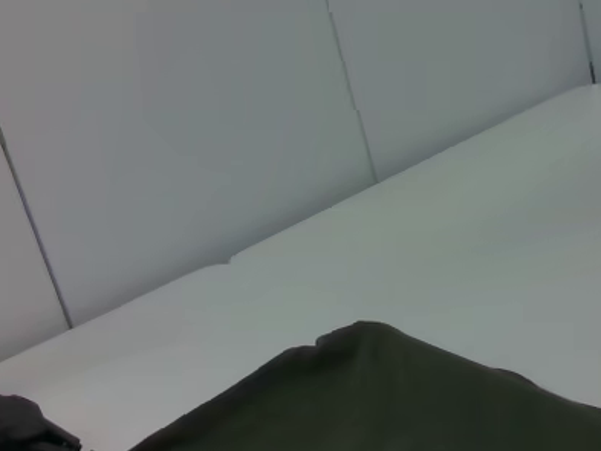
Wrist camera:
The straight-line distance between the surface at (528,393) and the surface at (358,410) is 105 mm.
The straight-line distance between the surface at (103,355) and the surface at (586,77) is 769 mm.
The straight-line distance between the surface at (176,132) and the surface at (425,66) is 330 mm.
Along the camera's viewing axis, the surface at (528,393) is 537 mm out.
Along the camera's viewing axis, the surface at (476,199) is 913 mm out.
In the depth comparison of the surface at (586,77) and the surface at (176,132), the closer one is the surface at (176,132).
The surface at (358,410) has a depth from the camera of 576 mm.
